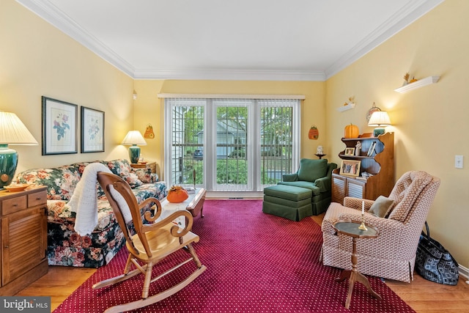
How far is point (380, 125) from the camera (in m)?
2.908
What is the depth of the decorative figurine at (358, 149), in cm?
345.7
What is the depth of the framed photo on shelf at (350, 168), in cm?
339.6
